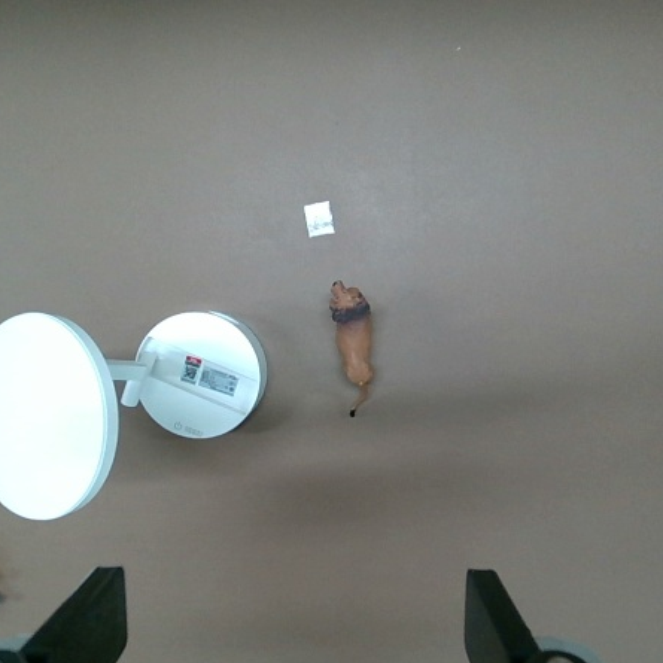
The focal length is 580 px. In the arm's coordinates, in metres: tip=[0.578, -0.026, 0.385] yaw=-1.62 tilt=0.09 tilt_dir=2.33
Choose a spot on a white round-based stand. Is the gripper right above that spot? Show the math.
White round-based stand: at (200, 374)
Spot straight below the gripper: (346, 373)
Gap right in the image ≈ -0.135 m
Gap up in the image ≈ -0.001 m
Image right, in the arm's axes = (cos(yaw), sin(yaw)) = (cos(-1.62), sin(-1.62)) = (-0.049, -0.999)
Image up, in the arm's axes = (-sin(yaw), cos(yaw)) = (0.999, -0.049)
Move = gap right × image right + gap up × image up = -0.135 × (-0.049, -0.999) + (-0.001) × (0.999, -0.049) = (0.006, 0.135) m
Target = tip + move = (0.578, -0.026) + (0.006, 0.135) = (0.584, 0.109) m
Length of the move = √(0.006² + 0.135²) = 0.135 m
Lined up (within 0.02 m)? 0.135 ≥ 0.02, so no
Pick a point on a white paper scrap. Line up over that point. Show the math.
White paper scrap: at (321, 219)
Spot straight below the gripper: (346, 373)
Gap right in the image ≈ -0.023 m
Gap up in the image ≈ 0.138 m
Image right, in the arm's axes = (cos(yaw), sin(yaw)) = (cos(-1.62), sin(-1.62)) = (-0.049, -0.999)
Image up, in the arm's axes = (-sin(yaw), cos(yaw)) = (0.999, -0.049)
Move = gap right × image right + gap up × image up = -0.023 × (-0.049, -0.999) + 0.138 × (0.999, -0.049) = (0.139, 0.016) m
Target = tip + move = (0.578, -0.026) + (0.139, 0.016) = (0.717, -0.010) m
Length of the move = √(0.139² + 0.016²) = 0.140 m
Lined up to begin with (within 0.02 m)? 0.140 ≥ 0.02, so no
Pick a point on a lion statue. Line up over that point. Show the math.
Lion statue: at (355, 340)
Spot straight below the gripper: (346, 373)
Gap right in the image ≈ 0.009 m
Gap up in the image ≈ 0.030 m
Image right, in the arm's axes = (cos(yaw), sin(yaw)) = (cos(-1.62), sin(-1.62)) = (-0.049, -0.999)
Image up, in the arm's axes = (-sin(yaw), cos(yaw)) = (0.999, -0.049)
Move = gap right × image right + gap up × image up = 0.009 × (-0.049, -0.999) + 0.030 × (0.999, -0.049) = (0.030, -0.010) m
Target = tip + move = (0.578, -0.026) + (0.030, -0.010) = (0.608, -0.036) m
Length of the move = √(0.030² + (-0.010)²) = 0.032 m
Lined up to begin with (within 0.02 m)? 0.032 ≥ 0.02, so no
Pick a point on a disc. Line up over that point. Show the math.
Disc: at (39, 414)
Spot straight below the gripper: (346, 373)
Gap right in the image ≈ -0.163 m
Gap up in the image ≈ 0.014 m (measured in the arm's xy plane; from this camera angle, the point appears below the landing spot)
Image right, in the arm's axes = (cos(yaw), sin(yaw)) = (cos(-1.62), sin(-1.62)) = (-0.049, -0.999)
Image up, in the arm's axes = (-sin(yaw), cos(yaw)) = (0.999, -0.049)
Move = gap right × image right + gap up × image up = -0.163 × (-0.049, -0.999) + 0.014 × (0.999, -0.049) = (0.022, 0.162) m
Target = tip + move = (0.578, -0.026) + (0.022, 0.162) = (0.600, 0.136) m
Length of the move = √(0.022² + 0.162²) = 0.163 m
Lined up to begin with (within 0.02 m)? 0.163 ≥ 0.02, so no
